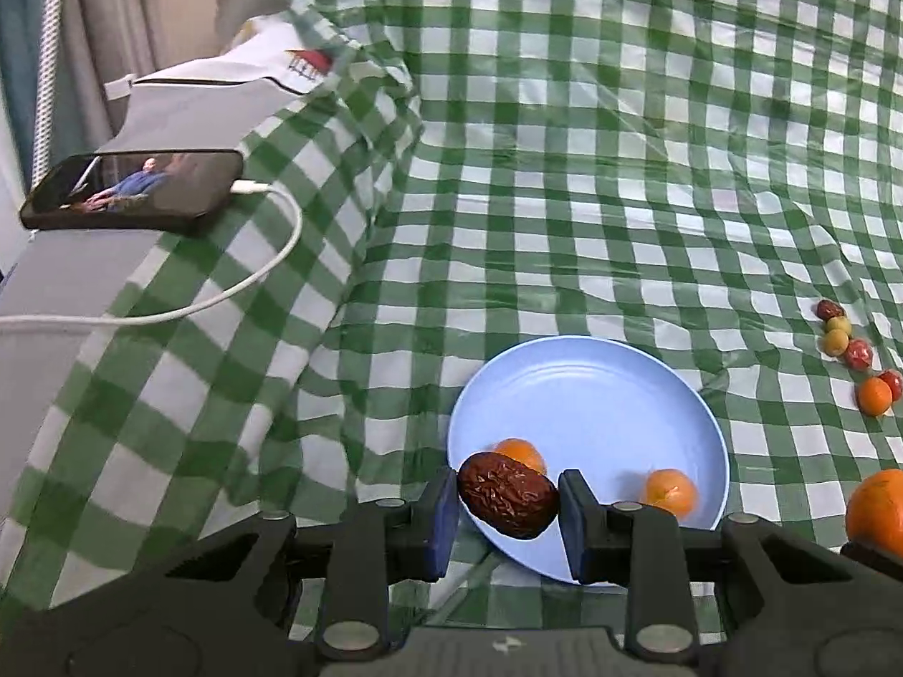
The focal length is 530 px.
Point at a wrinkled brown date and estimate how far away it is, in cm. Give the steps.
Location: (507, 504)
Edge pixels: (489, 526), (523, 463)
Span in the image = √((523 - 489)² + (526 - 463)²) = 72 px
Actual span ≈ 1.9 cm
Distance = focal length × actual span / span in the image = 530 × 1.9 / 72 = 14.0 cm
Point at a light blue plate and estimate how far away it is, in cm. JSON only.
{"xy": [599, 390], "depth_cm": 41.3}
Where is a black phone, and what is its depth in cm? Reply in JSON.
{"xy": [133, 190], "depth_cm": 26.6}
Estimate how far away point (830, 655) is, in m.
0.048
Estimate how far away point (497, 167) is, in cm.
61.0
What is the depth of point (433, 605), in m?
0.287
